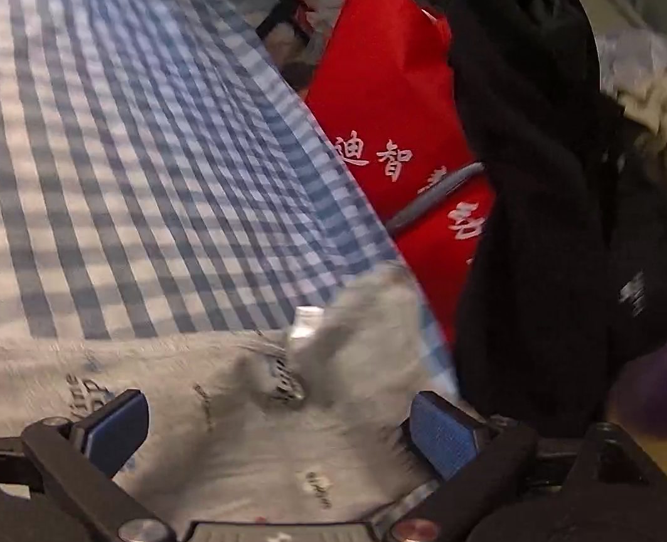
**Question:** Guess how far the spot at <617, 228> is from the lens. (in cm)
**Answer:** 52.3

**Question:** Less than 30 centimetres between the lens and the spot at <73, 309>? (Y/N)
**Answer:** Y

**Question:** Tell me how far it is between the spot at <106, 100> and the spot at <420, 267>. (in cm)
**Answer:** 40.6

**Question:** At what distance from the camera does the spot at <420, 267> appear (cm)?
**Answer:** 57.4

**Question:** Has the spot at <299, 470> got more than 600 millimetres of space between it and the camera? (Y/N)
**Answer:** N

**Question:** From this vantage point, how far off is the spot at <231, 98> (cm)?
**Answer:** 52.2

